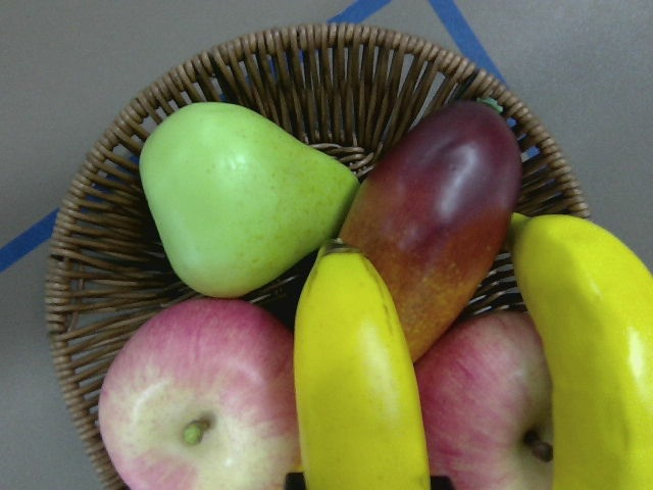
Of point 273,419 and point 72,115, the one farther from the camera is point 72,115.
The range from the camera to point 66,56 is 23.6 cm.
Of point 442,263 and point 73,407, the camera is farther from point 73,407.
